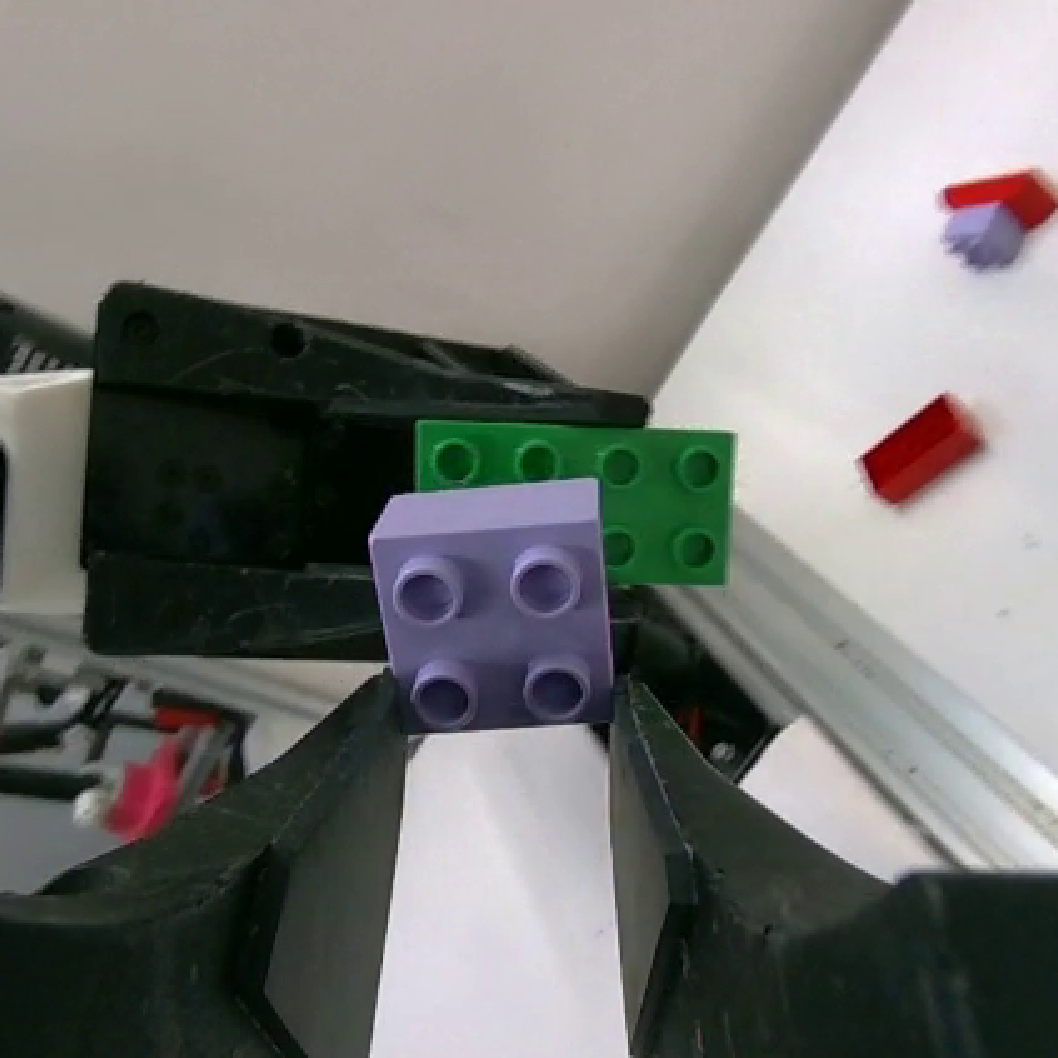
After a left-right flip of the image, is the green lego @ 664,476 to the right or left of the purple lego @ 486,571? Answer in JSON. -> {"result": "left"}
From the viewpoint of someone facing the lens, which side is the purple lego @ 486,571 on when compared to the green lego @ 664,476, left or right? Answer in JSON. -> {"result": "right"}
